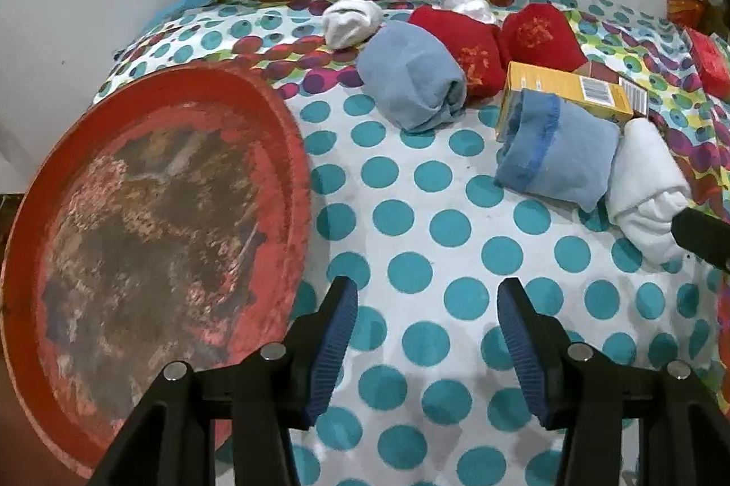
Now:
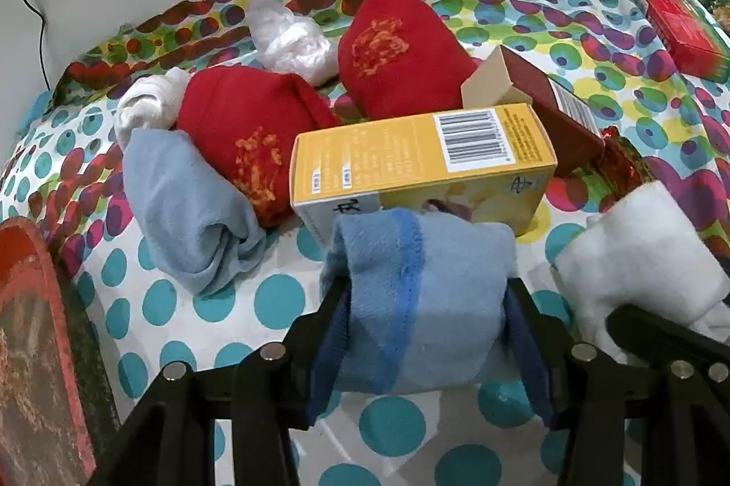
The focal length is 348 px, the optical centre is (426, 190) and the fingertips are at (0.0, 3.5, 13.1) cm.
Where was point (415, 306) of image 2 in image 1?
[548, 148]
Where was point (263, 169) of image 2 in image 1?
[476, 67]
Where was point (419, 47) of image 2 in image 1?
[558, 40]
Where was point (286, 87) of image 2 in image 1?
[490, 32]
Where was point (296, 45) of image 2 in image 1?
[477, 12]
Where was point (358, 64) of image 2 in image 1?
[521, 39]
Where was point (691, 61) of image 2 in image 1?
[714, 87]
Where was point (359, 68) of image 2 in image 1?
[522, 41]
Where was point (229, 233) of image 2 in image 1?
[448, 95]
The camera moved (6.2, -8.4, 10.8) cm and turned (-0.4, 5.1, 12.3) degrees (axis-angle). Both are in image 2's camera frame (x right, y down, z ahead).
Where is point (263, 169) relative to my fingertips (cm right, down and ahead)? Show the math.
Same point in image 1: (476, 67)
Lens distortion: too large to triangulate
Depth by eye ~ 12.9 cm
Right of the camera ~ -6.6 cm
Down from the camera ~ -0.8 cm
From the fingertips = (right, down, depth) - fingertips = (-6.6, -0.8, 12.9) - (0.0, 3.5, 13.1) = (-6.6, -4.3, -0.2) cm
Between the fingers? no
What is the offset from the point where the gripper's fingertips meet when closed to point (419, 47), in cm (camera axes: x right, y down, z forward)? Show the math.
Same point in image 1: (558, 40)
Lens distortion: too large to triangulate
Depth by eye ~ 14.7 cm
Right of the camera ~ -0.3 cm
Down from the camera ~ -6.4 cm
From the fingertips = (right, down, depth) - fingertips = (-0.3, -6.4, 14.7) - (0.0, 3.5, 13.1) = (-0.3, -9.9, 1.6) cm
Between the fingers? no
